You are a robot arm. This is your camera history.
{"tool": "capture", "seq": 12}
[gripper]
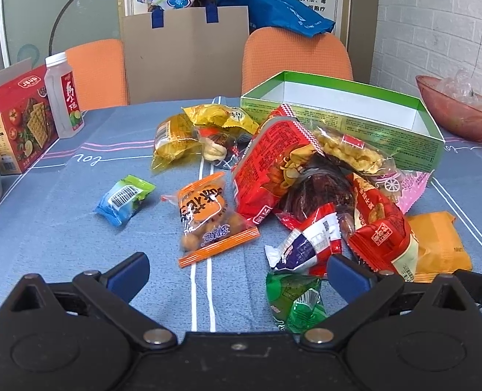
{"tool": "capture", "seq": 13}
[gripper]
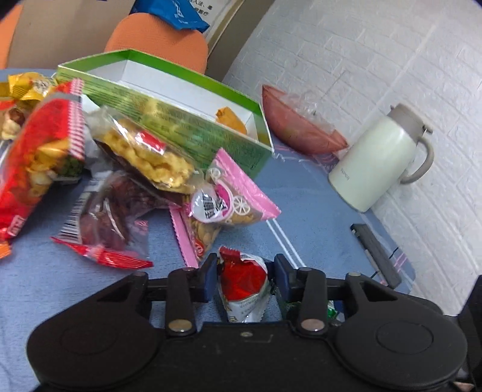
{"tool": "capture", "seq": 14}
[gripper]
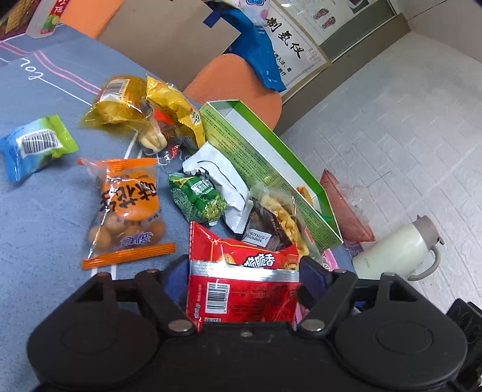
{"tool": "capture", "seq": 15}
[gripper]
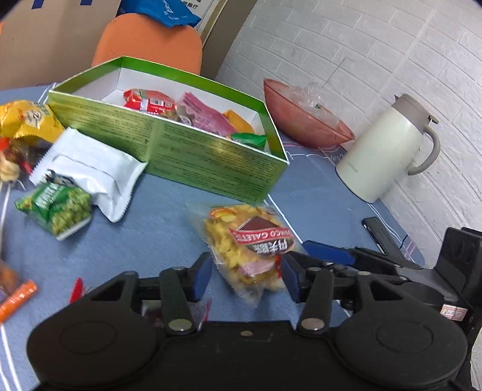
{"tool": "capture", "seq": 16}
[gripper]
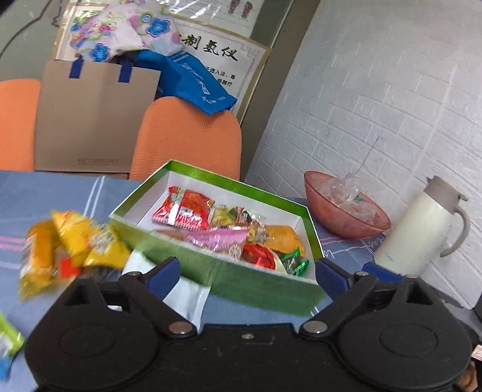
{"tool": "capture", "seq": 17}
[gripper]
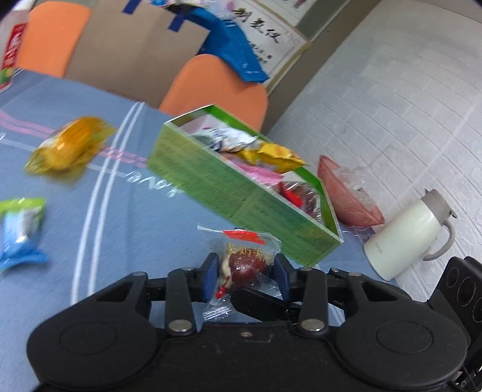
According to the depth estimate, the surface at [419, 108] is 53 cm from the camera.
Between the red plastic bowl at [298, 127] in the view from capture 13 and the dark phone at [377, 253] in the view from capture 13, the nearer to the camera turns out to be the dark phone.
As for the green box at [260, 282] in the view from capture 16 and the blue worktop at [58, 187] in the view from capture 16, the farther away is the blue worktop.
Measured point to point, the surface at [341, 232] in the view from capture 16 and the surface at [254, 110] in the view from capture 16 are 77 cm apart.
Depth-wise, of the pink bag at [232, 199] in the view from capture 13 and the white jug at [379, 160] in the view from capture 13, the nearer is the pink bag.
